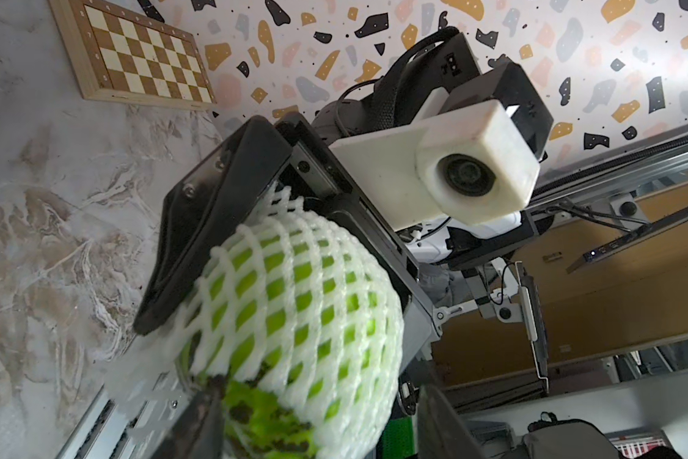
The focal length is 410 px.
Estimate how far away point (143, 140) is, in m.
0.539
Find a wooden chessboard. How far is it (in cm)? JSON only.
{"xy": [135, 58], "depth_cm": 53.3}
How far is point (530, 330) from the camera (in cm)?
67.8
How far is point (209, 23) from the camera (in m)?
0.694
